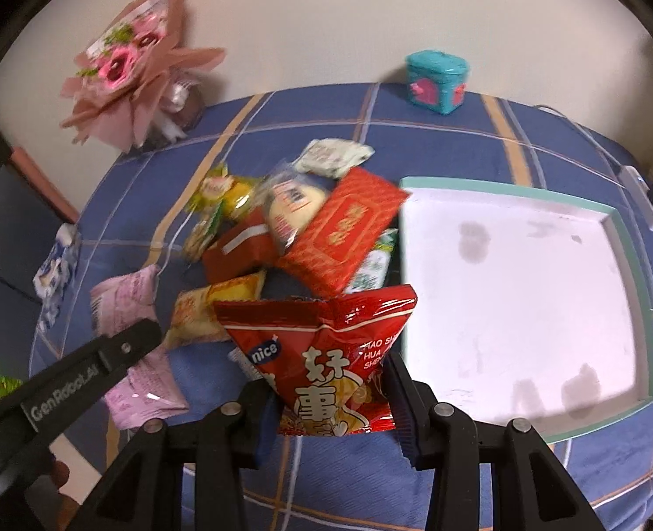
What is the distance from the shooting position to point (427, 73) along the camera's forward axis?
0.284 metres

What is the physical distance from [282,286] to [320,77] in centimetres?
41.6

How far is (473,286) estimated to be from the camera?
0.204 metres

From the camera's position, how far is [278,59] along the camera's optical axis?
394 mm

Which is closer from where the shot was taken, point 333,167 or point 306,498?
point 306,498

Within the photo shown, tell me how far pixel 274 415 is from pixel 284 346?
25 mm

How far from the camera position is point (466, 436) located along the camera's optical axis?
0.181 ft

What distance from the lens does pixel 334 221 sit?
0.696ft

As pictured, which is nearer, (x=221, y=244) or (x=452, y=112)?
(x=221, y=244)

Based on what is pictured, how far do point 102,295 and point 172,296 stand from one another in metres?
0.137

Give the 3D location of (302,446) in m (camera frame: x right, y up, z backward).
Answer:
(-0.019, -0.135, -0.169)

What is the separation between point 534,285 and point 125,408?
319 millimetres

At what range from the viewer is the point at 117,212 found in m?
0.374

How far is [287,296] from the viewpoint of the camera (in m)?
0.233

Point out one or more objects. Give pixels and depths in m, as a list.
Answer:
- red chip bag (324, 350): 0.082 m
- white tray (526, 294): 0.189 m
- blue plaid tablecloth (312, 109): 0.381 m

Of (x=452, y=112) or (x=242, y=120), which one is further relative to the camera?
(x=242, y=120)

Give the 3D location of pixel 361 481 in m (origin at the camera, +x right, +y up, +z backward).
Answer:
(0.025, -0.156, -0.149)

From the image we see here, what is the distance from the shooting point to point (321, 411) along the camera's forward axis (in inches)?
3.40
